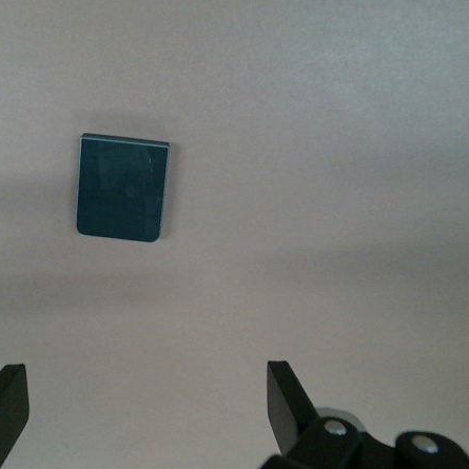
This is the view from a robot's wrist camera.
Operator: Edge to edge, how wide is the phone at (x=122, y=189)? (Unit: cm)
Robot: Probably around 7.1 centimeters.
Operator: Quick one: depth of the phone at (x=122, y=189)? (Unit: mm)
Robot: I'd estimate 336 millimeters.
